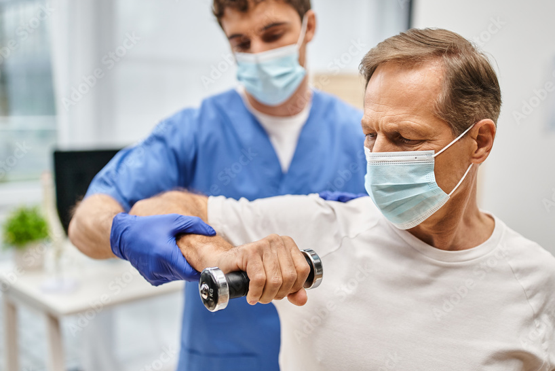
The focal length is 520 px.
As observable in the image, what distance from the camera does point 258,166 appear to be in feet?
4.77

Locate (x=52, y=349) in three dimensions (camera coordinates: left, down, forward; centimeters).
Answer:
(95, 69, 222)

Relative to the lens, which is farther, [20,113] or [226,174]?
[20,113]

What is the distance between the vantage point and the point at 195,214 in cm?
108

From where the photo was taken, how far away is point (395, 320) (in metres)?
1.00

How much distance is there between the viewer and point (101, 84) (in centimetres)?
267

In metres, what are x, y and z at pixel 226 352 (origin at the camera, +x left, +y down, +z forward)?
(0.14, 0.45, 1.43)

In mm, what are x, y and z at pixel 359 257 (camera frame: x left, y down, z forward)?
(-164, 145, 1051)

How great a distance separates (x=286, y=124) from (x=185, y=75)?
64.3 inches

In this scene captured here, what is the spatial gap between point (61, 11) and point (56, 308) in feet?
4.57

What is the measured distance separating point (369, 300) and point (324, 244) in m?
0.14

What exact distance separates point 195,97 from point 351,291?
223 centimetres

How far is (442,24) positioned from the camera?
3672mm

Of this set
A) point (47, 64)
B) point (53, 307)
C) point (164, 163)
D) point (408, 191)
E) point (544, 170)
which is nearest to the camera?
point (408, 191)

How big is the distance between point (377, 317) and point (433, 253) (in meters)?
0.17

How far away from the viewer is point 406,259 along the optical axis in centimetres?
104

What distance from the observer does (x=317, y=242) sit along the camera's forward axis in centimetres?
109

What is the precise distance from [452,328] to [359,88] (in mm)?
2075

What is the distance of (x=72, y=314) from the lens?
6.98 feet

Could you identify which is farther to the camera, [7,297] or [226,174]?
[7,297]

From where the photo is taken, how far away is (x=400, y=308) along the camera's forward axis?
3.32ft

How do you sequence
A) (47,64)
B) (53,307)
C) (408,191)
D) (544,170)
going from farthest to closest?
(544,170), (47,64), (53,307), (408,191)
